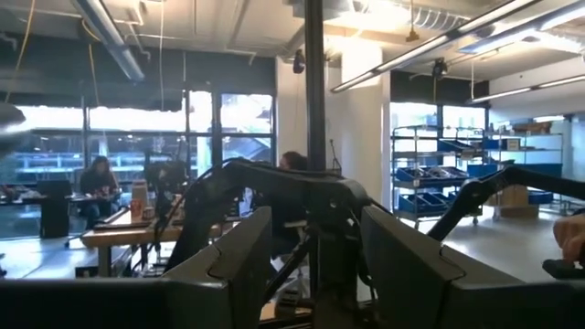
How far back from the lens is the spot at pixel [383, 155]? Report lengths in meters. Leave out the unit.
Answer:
4.661
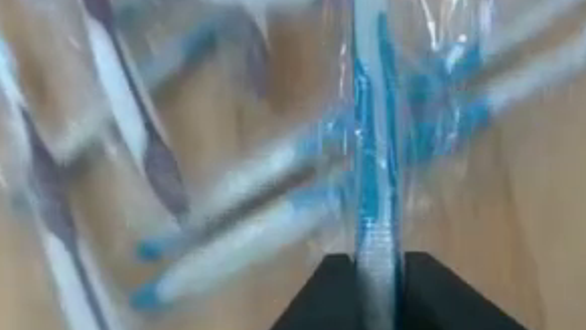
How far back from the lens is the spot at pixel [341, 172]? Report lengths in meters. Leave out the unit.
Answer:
0.194
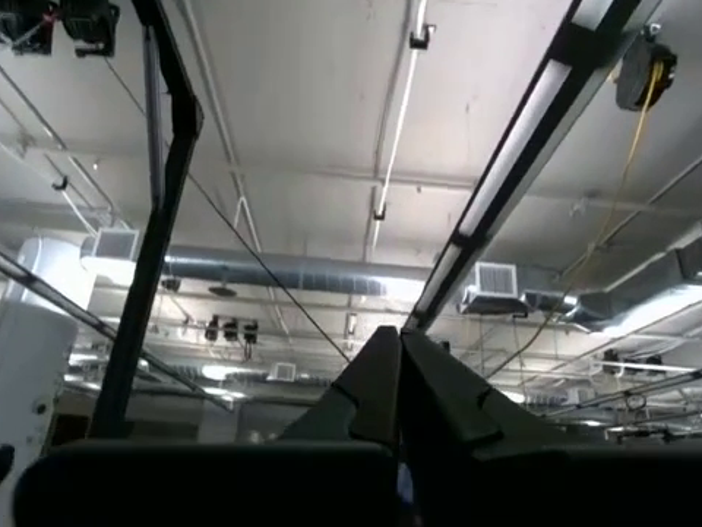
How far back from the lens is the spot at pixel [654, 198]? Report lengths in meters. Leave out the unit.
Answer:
2.821
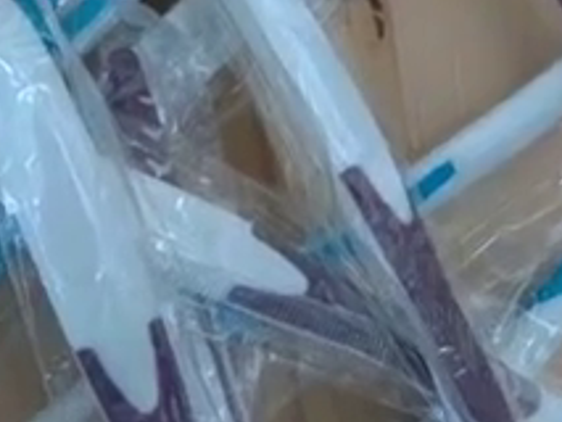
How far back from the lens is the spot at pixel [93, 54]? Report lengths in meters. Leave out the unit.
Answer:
0.145
